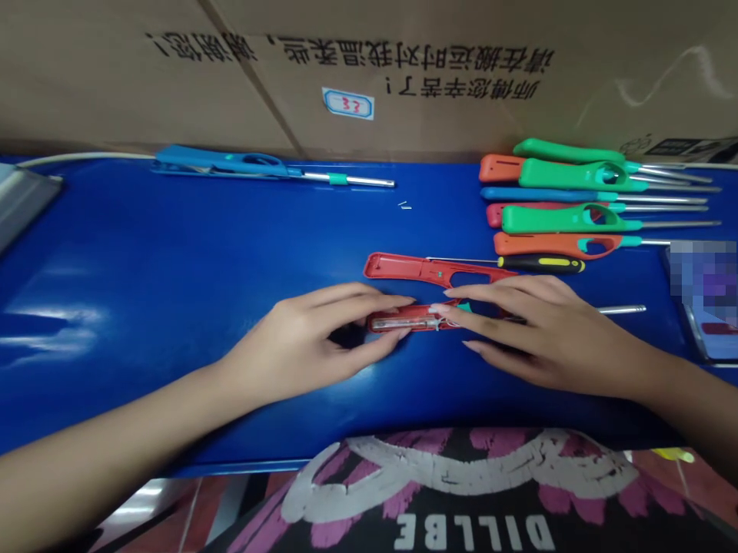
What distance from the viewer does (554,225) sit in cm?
21.4

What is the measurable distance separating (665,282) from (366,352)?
1.078 feet

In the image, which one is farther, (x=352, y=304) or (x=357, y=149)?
(x=357, y=149)

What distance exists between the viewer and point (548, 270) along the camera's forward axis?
0.209 meters

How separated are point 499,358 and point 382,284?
0.446ft

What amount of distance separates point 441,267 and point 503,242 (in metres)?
0.072

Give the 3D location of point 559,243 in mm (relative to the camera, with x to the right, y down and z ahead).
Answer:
(196, -46, 219)

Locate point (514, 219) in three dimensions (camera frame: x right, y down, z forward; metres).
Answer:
(0.142, -0.074, 0.217)

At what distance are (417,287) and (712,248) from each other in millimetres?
328

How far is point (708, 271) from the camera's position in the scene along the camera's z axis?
0.194 m

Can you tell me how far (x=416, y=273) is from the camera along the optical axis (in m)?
0.243

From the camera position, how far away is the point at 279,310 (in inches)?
7.09

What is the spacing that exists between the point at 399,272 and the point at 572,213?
192mm

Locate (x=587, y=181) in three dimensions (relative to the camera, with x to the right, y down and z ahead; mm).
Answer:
(236, -139, 225)

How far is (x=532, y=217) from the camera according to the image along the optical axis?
0.703 feet

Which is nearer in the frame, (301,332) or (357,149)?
(301,332)

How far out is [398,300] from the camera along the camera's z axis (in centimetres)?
20.0

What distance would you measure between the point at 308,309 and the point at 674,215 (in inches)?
16.04

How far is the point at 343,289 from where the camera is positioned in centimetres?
19.1

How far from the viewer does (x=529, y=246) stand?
0.223m

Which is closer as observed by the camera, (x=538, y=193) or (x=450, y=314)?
(x=450, y=314)
